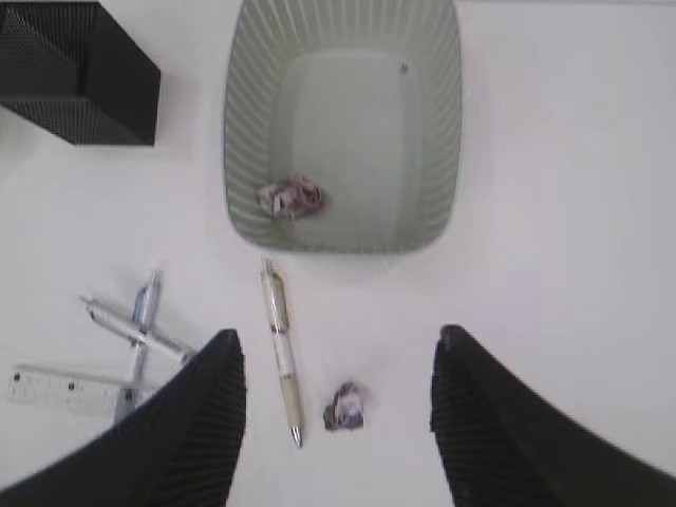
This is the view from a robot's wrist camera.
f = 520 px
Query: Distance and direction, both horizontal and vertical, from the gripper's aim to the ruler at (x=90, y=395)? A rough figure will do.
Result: left 7 inches, then down 8 inches
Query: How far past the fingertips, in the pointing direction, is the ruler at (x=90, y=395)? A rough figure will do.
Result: 9 inches
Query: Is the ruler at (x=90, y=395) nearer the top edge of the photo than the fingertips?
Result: no
